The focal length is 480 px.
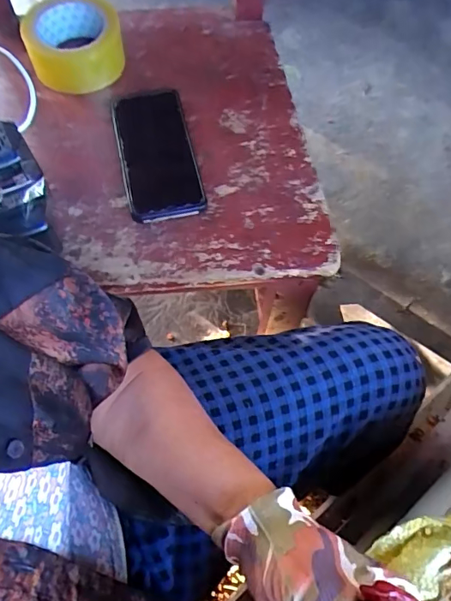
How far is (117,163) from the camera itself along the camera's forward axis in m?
0.515

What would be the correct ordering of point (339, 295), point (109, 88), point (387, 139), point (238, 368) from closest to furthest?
point (238, 368), point (109, 88), point (339, 295), point (387, 139)

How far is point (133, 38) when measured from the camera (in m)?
0.608

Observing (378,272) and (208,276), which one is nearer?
(208,276)

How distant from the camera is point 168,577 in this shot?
37.6cm

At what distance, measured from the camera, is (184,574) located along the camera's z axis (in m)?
0.384

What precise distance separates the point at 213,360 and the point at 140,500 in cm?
13.1

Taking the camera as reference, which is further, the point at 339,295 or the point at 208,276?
the point at 339,295

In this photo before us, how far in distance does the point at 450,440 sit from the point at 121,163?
47.4 cm

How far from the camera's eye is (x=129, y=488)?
36.4 centimetres

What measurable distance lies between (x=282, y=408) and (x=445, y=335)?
0.750 metres

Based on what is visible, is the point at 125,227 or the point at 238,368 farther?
the point at 125,227

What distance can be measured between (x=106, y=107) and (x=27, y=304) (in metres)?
0.336

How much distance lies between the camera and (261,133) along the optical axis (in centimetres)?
55.6

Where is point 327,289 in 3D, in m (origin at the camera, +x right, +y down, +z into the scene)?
(0.219, -0.023, 1.042)

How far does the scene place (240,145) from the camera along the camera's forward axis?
546 millimetres

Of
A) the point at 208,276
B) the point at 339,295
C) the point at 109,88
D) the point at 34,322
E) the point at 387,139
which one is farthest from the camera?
the point at 387,139

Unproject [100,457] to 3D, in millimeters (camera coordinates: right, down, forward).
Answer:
(-95, 120, 367)

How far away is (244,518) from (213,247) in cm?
27.4

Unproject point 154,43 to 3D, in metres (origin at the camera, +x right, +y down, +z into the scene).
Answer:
(-0.089, -0.323, 0.605)

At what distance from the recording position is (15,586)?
244 mm

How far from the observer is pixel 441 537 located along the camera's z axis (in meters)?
0.321

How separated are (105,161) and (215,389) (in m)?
0.276
